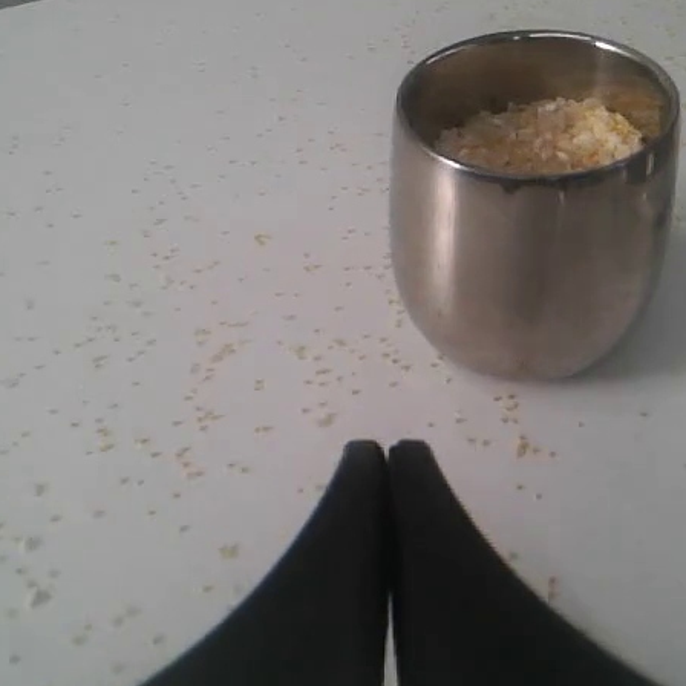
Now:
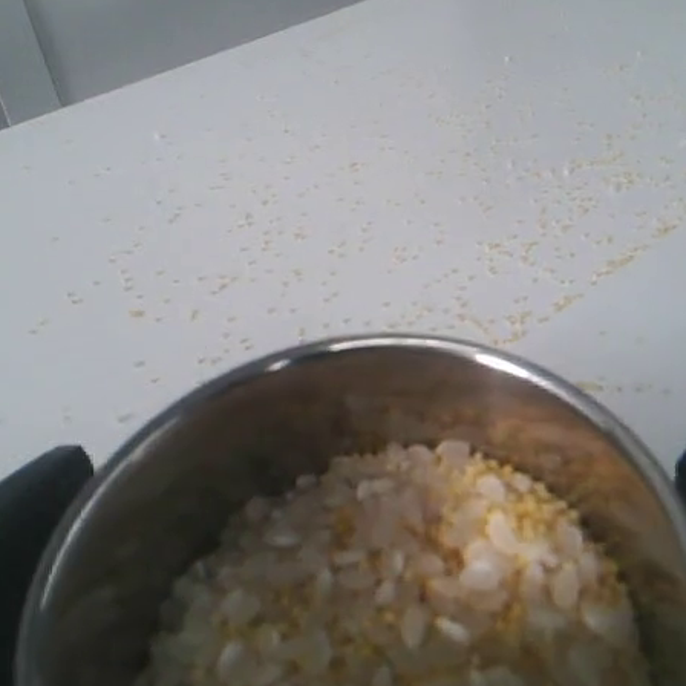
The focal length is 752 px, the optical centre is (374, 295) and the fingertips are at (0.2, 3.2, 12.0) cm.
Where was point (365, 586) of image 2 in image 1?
[529, 140]
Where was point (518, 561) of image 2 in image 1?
[604, 142]
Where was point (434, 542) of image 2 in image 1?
[567, 132]
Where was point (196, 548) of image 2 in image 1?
[454, 124]
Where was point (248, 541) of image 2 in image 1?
[478, 123]
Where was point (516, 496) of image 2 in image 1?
[614, 122]
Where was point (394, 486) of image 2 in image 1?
[554, 109]
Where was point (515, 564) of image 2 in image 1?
[602, 143]
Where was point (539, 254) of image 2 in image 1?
out of view
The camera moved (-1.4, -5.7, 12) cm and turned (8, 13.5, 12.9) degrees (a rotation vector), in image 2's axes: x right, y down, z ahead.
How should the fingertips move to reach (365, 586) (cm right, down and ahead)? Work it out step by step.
In image 1: (529, 140)
Lens distortion: small
Without the rotation = (529, 140) rotated by (-8, -13.5, -12.9) degrees = (324, 238)
Disparity in y = 238 - 586 = -348 px
Pixels from centre = 238 - 295 = -57 px
Depth = (focal length × move down - pixels from centre × move ahead) / disparity = (752 × (-5.7) - (-57) × 12) / (-348) = (-4286.4 - (-684)) / (-348) = -3602.4 / (-348) = 10.4 cm
Right of the camera = (x - centre x) × depth / focal length = (365 - 374) × 10.4 / 752 = -0.1 cm
Down from the camera = (y - centre y) × depth / focal length = (586 - 295) × 10.4 / 752 = 4.0 cm
Offset = (right, down, depth) - fingertips = (-0.1, 4.0, 10.4) - (0.2, 3.2, 12.0) = (-0.3, 0.8, -1.6) cm
Would closing now pinch that exact spot? yes
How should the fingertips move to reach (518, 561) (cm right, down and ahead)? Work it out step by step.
In image 1: (604, 142)
Lens distortion: small
Without the rotation = (604, 142) rotated by (-8, -13.5, -12.9) degrees = (393, 227)
Disparity in y = 227 - 561 = -334 px
Pixels from centre = 227 - 295 = -68 px
Depth = (focal length × move down - pixels from centre × move ahead) / disparity = (752 × (-5.7) - (-68) × 12) / (-334) = (-4286.4 - (-816)) / (-334) = -3470.4 / (-334) = 10.4 cm
Right of the camera = (x - centre x) × depth / focal length = (518 - 374) × 10.4 / 752 = 2.0 cm
Down from the camera = (y - centre y) × depth / focal length = (561 - 295) × 10.4 / 752 = 3.7 cm
Offset = (right, down, depth) - fingertips = (2.0, 3.7, 10.4) - (0.2, 3.2, 12.0) = (1.8, 0.5, -1.6) cm
Would closing now pinch that exact spot? yes
